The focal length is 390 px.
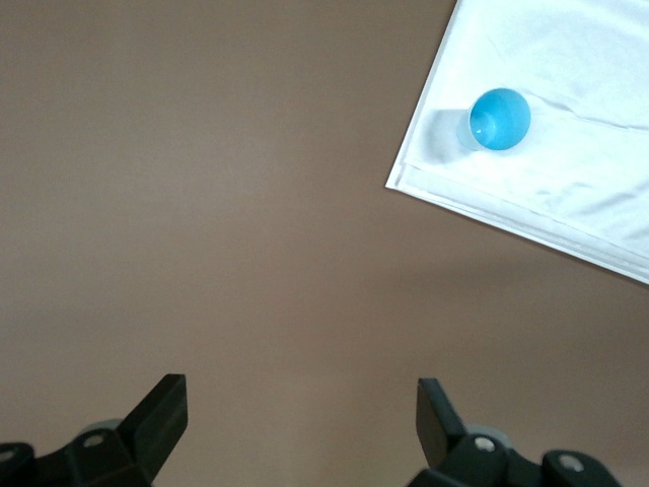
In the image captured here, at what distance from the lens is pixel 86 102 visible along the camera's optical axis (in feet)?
1.872

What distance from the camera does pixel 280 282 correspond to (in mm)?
601

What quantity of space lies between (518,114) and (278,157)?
327 millimetres

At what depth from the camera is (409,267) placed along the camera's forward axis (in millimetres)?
592

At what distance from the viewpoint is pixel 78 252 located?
0.603 metres

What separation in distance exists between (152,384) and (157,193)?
1.006ft

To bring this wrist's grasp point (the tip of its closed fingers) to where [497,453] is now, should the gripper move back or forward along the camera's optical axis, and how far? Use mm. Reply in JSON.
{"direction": "back", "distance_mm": 63}

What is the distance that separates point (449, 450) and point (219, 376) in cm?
57.4

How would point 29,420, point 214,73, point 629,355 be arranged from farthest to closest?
1. point 29,420
2. point 629,355
3. point 214,73

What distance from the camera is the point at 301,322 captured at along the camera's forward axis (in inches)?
23.99

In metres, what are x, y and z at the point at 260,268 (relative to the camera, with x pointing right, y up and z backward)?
(-0.103, -0.031, -0.599)

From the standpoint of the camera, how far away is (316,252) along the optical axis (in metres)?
0.593

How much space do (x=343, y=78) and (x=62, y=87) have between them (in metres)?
0.410

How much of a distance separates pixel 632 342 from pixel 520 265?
214 millimetres

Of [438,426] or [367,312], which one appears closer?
[438,426]

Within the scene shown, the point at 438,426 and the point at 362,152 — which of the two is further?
the point at 362,152

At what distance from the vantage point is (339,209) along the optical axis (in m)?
0.583

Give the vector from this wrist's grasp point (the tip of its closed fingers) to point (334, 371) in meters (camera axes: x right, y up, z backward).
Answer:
(0.020, -0.133, -0.456)

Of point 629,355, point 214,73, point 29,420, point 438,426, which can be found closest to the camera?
point 438,426

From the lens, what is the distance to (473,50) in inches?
21.40

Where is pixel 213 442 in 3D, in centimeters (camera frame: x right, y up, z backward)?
(-18.8, -32.1, -64.4)

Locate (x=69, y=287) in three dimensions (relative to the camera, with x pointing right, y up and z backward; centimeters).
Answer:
(-40.6, -6.2, -61.2)

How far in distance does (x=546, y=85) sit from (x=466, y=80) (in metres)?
0.111

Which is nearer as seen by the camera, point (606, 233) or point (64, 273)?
point (606, 233)

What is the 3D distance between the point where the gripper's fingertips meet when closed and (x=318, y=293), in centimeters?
43.8

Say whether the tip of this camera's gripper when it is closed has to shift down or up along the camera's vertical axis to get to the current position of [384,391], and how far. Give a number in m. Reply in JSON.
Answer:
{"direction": "down", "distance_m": 0.165}

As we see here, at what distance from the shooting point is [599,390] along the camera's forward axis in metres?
0.611
